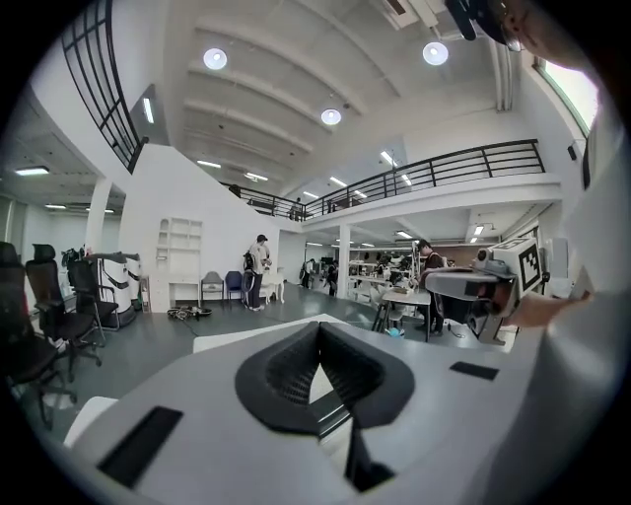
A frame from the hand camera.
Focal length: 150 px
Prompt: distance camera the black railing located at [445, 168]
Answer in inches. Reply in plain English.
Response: The distance between the lens and the black railing located at [445, 168] is 99.5 inches.

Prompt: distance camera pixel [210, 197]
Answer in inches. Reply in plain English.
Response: The distance between the lens and pixel [210, 197] is 116.3 inches.

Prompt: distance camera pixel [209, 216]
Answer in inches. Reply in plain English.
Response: The distance between the lens and pixel [209, 216] is 116.5 inches.

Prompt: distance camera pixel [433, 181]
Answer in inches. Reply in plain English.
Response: The distance between the lens and pixel [433, 181] is 105.6 inches.

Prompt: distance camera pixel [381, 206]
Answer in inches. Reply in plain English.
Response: The distance between the lens and pixel [381, 206] is 140.6 inches.

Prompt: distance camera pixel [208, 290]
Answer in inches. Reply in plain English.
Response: The distance between the lens and pixel [208, 290] is 108.2 inches.

